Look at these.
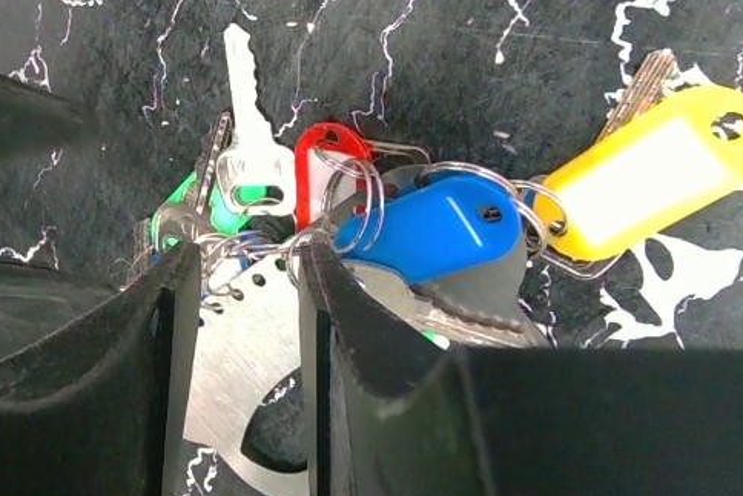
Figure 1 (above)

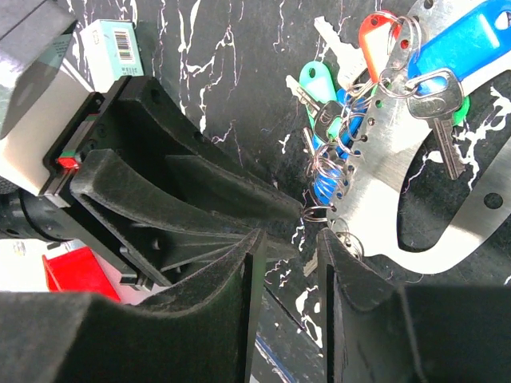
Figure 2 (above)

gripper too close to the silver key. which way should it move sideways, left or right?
Left.
